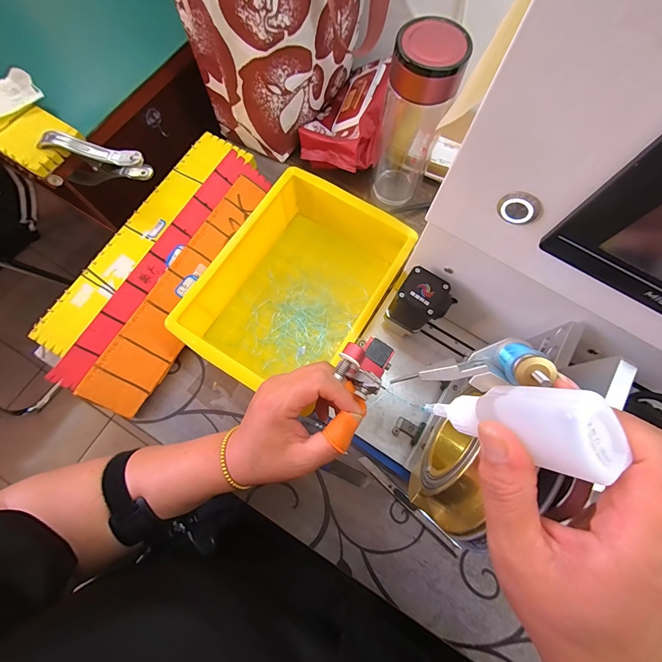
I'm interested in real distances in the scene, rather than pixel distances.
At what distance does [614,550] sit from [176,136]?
26.35 inches

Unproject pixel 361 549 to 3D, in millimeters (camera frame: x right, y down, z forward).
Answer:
(33, 236, 345)

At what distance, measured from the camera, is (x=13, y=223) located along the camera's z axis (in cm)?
74.7

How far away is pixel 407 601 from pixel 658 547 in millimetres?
304

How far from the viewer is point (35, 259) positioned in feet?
4.526

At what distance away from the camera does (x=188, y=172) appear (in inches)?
18.03

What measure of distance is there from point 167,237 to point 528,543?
1.437 feet

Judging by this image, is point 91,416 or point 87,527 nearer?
point 87,527

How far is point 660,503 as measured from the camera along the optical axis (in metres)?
0.111

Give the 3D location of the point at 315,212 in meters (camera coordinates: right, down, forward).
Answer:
(-0.021, -0.161, 0.435)

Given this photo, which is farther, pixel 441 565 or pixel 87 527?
pixel 441 565

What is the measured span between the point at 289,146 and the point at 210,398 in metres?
0.369

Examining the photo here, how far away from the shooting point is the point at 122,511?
0.280 meters

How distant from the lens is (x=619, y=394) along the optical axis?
0.603ft

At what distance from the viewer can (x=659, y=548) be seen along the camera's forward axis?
11.0cm

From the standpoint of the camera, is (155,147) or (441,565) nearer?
(441,565)

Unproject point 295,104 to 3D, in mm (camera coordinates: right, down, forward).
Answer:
(-46, -296, 417)

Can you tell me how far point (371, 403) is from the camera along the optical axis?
1.194 feet

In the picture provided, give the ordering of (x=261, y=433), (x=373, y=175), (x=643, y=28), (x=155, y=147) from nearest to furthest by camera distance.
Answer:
(x=643, y=28) < (x=261, y=433) < (x=373, y=175) < (x=155, y=147)

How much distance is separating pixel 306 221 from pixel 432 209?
0.272 metres

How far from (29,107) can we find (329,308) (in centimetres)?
45.5

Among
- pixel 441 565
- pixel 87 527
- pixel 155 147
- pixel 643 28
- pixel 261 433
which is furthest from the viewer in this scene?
pixel 155 147

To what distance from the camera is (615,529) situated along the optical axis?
11.8 cm
